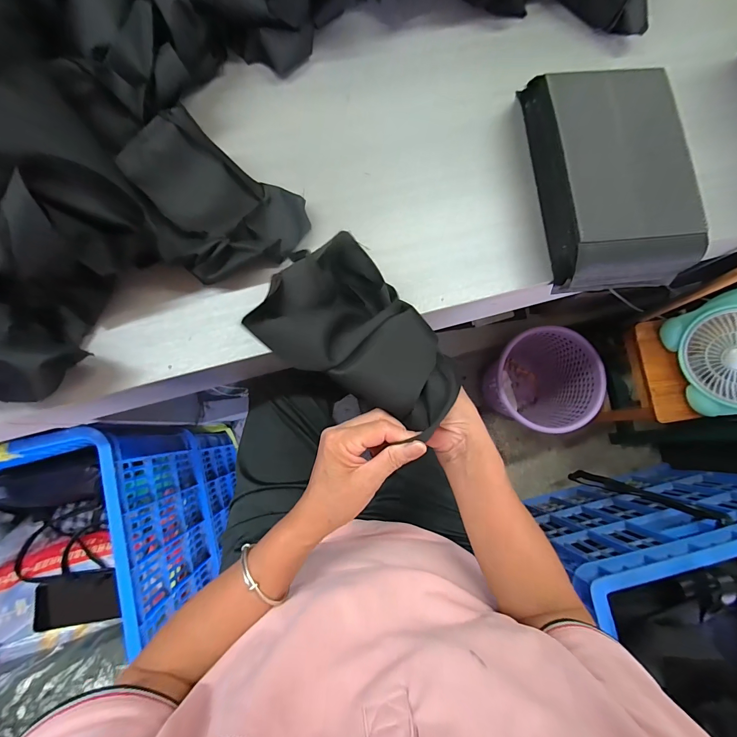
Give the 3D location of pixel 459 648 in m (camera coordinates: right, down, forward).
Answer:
(0.066, 0.204, 0.255)

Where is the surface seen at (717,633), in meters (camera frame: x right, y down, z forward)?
(0.514, 0.391, 0.514)

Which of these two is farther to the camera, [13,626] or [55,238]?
[13,626]

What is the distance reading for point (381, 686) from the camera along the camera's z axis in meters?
0.23

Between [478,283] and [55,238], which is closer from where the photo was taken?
[55,238]

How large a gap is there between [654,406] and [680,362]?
4.18 inches

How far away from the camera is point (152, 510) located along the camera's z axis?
61.4 centimetres

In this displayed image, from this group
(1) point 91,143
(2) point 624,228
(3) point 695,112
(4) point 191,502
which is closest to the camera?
(1) point 91,143

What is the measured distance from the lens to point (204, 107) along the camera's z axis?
47.1 cm

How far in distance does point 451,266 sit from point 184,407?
27.44 inches

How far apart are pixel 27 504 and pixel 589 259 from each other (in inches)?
39.85

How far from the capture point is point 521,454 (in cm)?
113.7

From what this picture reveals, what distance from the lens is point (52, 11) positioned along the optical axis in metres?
0.37

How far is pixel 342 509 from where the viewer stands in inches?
11.90

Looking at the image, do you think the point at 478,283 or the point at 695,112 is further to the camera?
the point at 695,112

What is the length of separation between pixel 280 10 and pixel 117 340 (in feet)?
1.45

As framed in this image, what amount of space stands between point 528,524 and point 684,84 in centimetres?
73.5

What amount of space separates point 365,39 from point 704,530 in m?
0.98

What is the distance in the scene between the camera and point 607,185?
0.40 metres

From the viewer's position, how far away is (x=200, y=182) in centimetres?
40.0

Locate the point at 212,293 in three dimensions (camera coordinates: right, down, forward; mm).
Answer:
(-192, -92, 435)

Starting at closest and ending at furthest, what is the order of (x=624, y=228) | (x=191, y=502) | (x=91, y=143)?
(x=91, y=143) < (x=624, y=228) < (x=191, y=502)

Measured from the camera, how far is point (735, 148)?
0.53m
